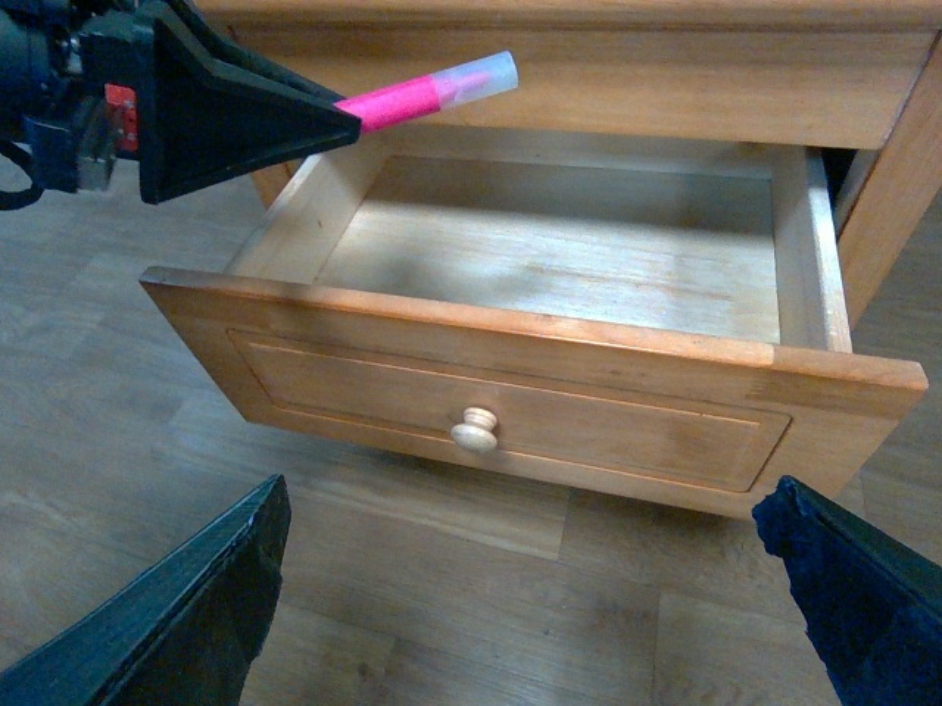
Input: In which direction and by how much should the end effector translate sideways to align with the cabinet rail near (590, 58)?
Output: right by 5.5 cm
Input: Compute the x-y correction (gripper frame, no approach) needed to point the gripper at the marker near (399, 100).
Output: left by 3.8 cm, up by 4.2 cm
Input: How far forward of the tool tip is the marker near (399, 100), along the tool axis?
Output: 18.8 cm
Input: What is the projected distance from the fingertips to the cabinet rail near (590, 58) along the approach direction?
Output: 27.6 cm
